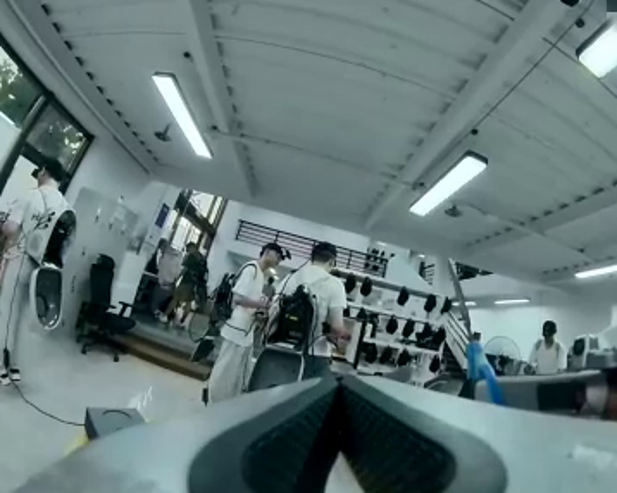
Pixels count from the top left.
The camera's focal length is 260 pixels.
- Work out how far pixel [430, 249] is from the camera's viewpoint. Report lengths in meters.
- around 3.951 m
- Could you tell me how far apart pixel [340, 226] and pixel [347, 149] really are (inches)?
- around 64.8 in
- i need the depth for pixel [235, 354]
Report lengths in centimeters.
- around 211.4 cm
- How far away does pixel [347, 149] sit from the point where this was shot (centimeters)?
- around 254.8 cm
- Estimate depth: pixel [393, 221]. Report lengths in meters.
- around 3.925 m
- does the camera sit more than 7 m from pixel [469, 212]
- no
